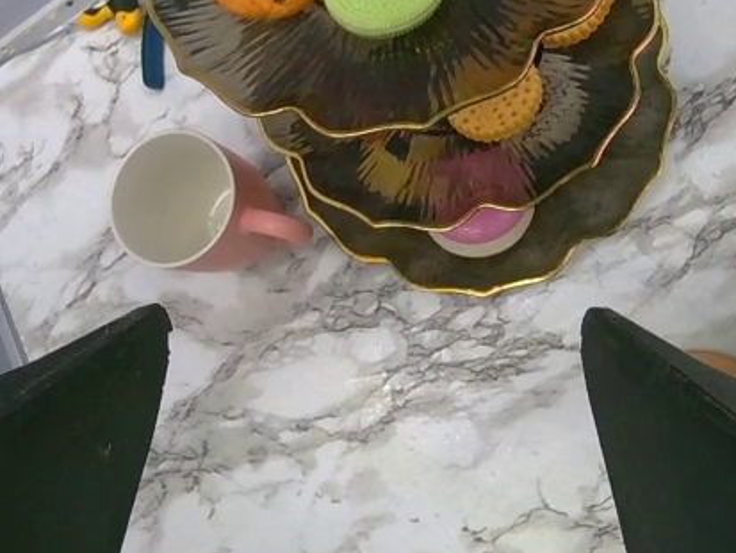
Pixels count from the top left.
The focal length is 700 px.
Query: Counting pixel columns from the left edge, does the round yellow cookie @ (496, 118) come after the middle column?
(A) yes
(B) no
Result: (A) yes
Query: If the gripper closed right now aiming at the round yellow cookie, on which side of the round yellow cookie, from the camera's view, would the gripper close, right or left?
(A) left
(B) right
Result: (A) left
